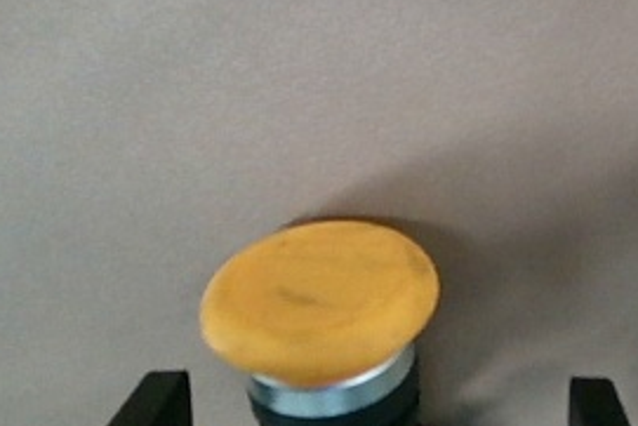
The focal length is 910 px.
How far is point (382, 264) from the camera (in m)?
0.150
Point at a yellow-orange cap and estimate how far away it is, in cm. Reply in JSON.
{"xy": [316, 302], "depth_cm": 14.5}
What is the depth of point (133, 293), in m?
0.179
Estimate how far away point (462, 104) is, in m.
0.153
